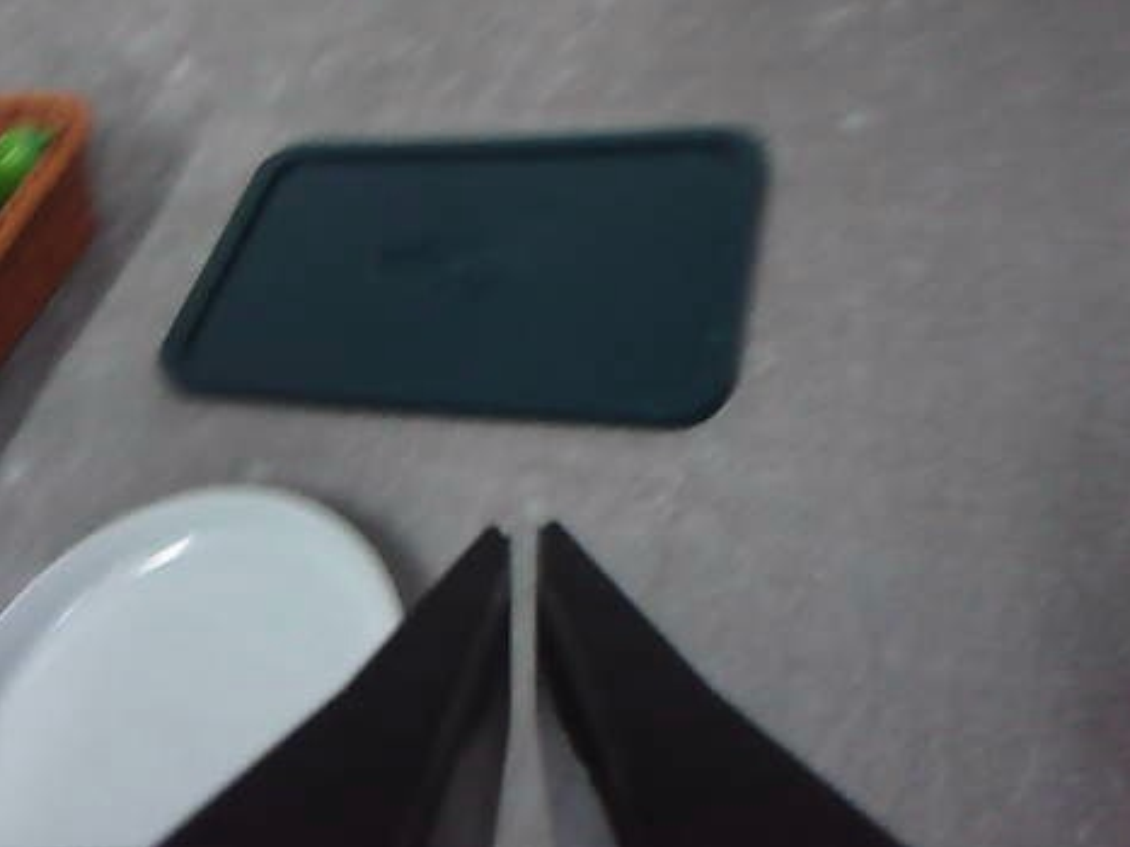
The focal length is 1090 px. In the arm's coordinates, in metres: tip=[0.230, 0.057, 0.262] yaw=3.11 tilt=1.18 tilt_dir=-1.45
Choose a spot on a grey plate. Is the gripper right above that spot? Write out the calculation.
Grey plate: pixel (148, 666)
Where the gripper would land: below the picture
Error right in the picture: about -0.221 m
Error up in the picture: about 0.125 m
Picture right, in the arm's axes = (cos(yaw), sin(yaw)) = (cos(3.11), sin(3.11)) = (-1.000, 0.032)
Picture up, in the arm's axes = (-sin(yaw), cos(yaw)) = (-0.032, -1.000)
Move = error right * picture right + error up * picture up = -0.221 * (-1.000, 0.032) + 0.125 * (-0.032, -1.000) = (0.217, -0.132) m
Goal = tip + move = (0.230, 0.057) + (0.217, -0.132) = (0.447, -0.075) m
Distance to move = sqrt(0.217^2 + (-0.132)^2) = 0.254 m
Lined up (within 0.02 m)? 0.254 >= 0.02, so no
